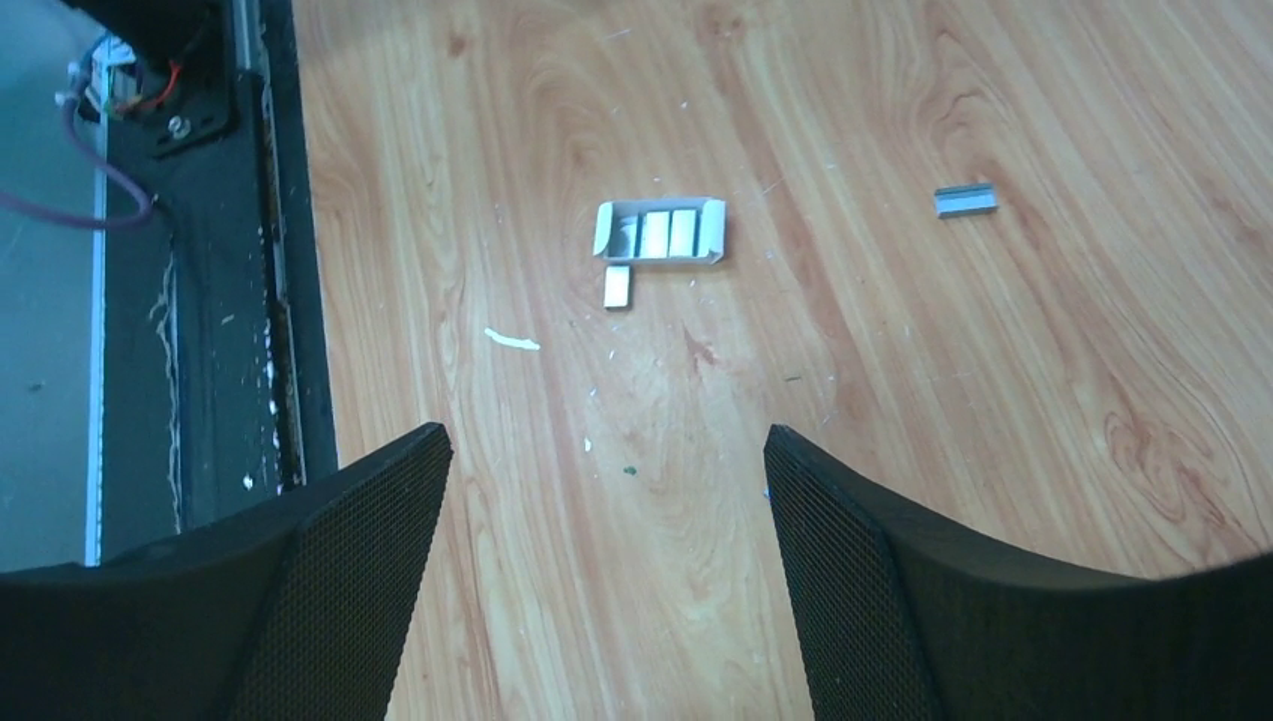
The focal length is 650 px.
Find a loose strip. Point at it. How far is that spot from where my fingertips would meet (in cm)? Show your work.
Where the fingertips would meet: at (604, 442), depth ≈ 14.9 cm
Loose strip: at (966, 199), depth ≈ 30.7 cm
Ahead = object depth − fingertip depth = 30.7 − 14.9 = 15.8 cm
Right of the fingertips ≈ 16.6 cm
Down from the fingertips ≈ -9.5 cm
Distance = √(ahead² + right² + down²) = √(15.8² + 16.6² + (-9.5)²) = 24.8 cm
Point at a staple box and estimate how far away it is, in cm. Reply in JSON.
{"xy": [661, 230], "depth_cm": 33.3}
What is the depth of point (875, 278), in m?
0.307
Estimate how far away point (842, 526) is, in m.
0.096
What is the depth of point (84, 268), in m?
0.431
